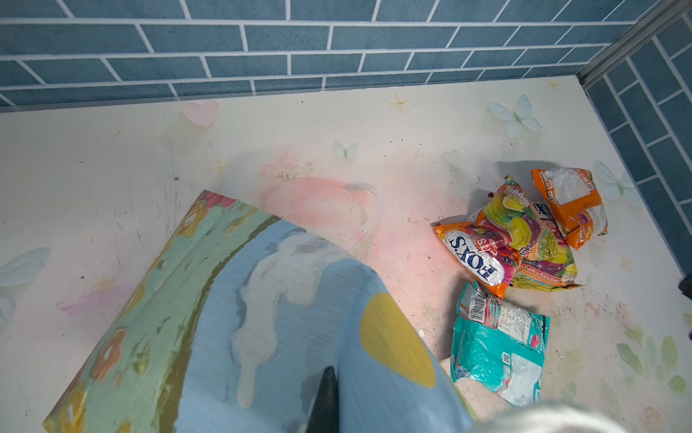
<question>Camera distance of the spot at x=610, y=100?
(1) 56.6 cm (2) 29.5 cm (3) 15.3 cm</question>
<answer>1</answer>
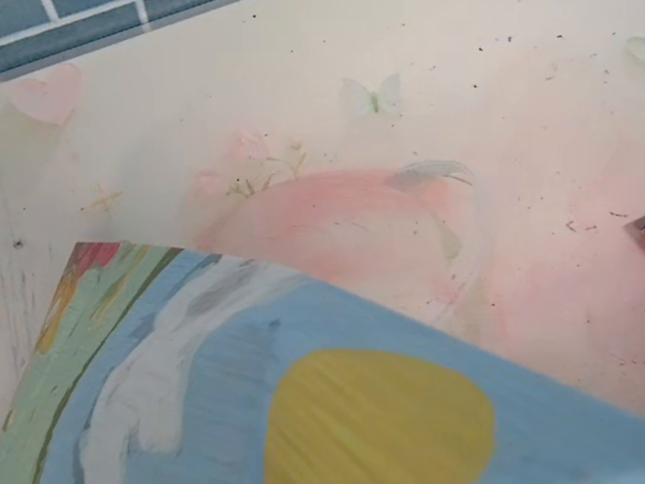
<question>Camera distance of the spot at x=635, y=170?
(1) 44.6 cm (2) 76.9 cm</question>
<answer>1</answer>
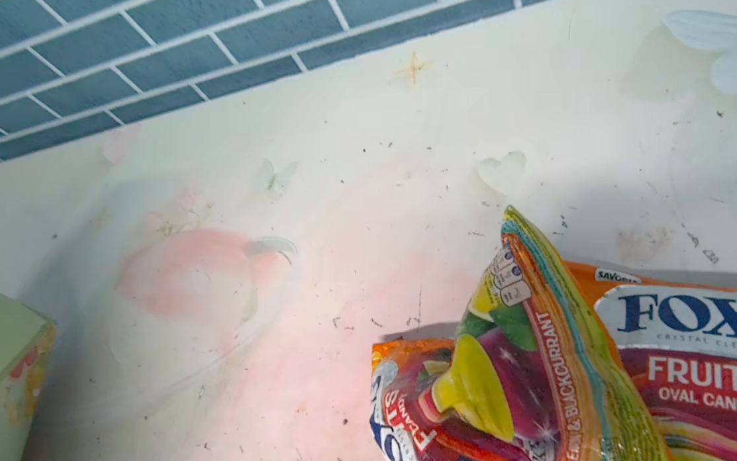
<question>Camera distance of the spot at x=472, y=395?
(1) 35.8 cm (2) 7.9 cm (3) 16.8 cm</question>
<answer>3</answer>
